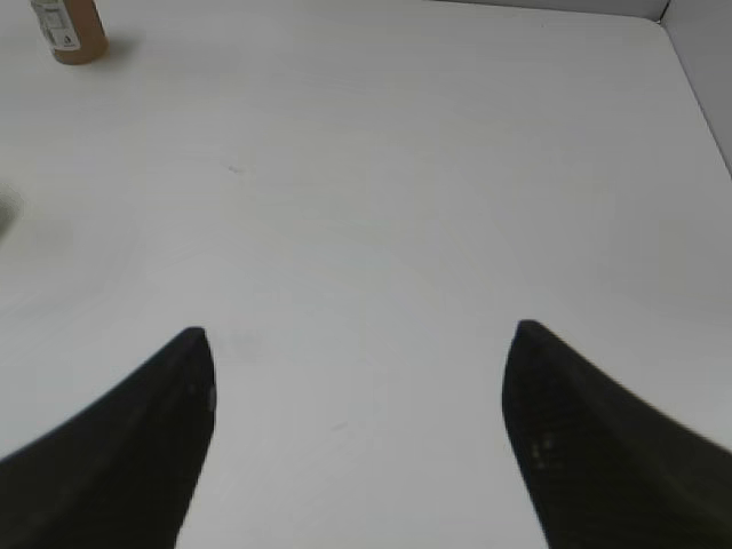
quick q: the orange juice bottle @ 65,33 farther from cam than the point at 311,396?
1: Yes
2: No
1
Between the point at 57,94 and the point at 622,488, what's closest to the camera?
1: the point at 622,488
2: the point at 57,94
1
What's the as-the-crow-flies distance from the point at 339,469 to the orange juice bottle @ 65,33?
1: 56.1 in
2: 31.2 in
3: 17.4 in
3
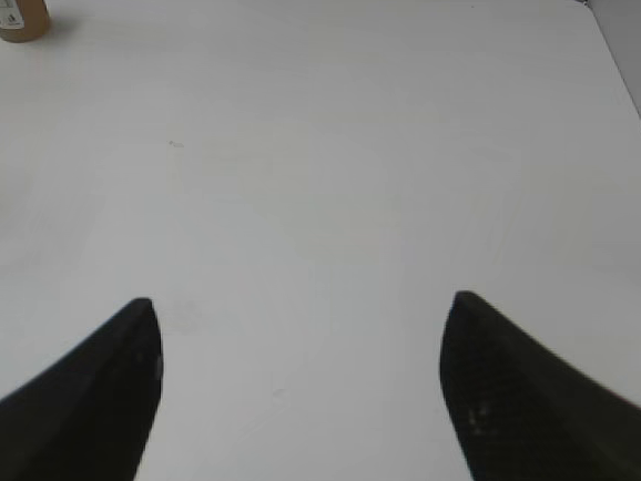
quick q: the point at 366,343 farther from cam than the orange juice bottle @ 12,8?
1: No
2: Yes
1
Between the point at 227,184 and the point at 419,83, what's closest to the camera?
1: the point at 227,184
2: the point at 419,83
1
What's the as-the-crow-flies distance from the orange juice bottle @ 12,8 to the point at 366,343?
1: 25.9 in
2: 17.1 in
2
